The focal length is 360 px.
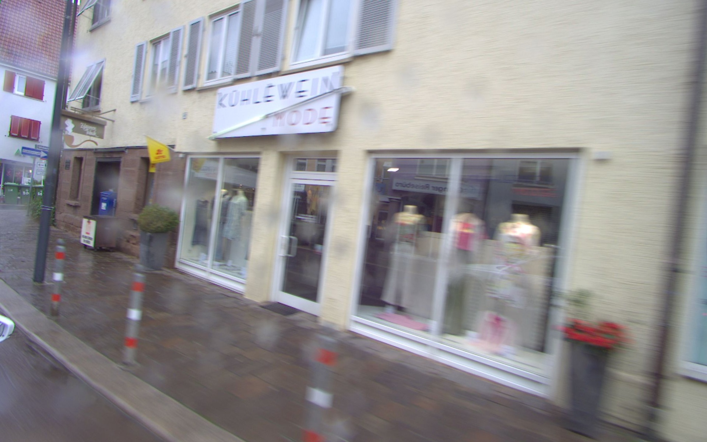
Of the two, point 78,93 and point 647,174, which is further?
point 78,93

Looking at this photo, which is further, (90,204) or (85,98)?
(85,98)

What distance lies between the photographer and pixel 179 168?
7.79 metres

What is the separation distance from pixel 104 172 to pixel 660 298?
1284 cm

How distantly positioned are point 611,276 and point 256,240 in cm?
489

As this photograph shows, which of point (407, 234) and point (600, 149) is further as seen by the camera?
point (407, 234)

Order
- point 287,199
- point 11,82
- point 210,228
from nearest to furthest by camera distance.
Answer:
1. point 287,199
2. point 210,228
3. point 11,82

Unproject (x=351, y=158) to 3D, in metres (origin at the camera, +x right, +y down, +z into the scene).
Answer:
(-0.06, -0.97, 5.05)

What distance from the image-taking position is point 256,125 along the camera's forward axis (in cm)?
604

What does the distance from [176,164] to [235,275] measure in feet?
9.75

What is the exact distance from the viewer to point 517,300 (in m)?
4.12

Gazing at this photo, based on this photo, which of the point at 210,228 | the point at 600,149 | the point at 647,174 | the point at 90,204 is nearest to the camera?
the point at 647,174

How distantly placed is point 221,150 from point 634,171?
20.6 feet

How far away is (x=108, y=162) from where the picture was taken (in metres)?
10.2

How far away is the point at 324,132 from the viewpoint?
5.17 metres

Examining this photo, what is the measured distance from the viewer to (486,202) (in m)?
7.70

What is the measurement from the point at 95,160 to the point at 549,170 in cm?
1188

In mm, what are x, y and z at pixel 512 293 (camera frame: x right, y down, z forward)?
(1793, 681, 4137)

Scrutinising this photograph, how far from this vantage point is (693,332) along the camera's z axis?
3.03 metres

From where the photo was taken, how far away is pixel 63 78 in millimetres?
5569

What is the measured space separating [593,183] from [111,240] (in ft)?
32.4

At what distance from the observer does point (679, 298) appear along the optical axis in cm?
281

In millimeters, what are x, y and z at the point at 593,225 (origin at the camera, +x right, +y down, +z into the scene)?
(2200, -44, 3353)
